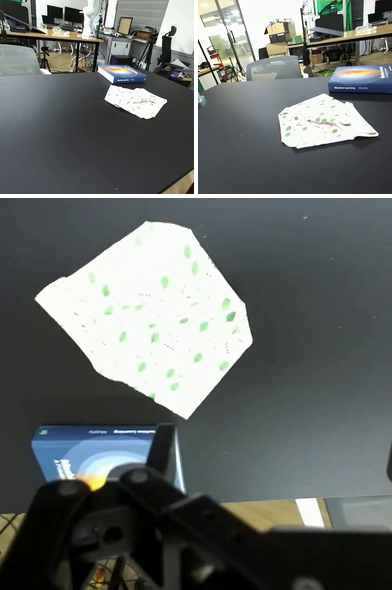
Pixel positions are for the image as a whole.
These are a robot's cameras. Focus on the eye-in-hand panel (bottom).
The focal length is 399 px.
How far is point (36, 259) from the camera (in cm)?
52.2
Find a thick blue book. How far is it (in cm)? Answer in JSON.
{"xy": [77, 445], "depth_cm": 65.2}
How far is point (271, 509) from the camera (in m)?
1.896
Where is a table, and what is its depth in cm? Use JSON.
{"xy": [350, 361], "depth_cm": 57.6}
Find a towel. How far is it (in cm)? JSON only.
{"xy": [165, 318], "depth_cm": 55.7}
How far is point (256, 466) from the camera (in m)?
0.708
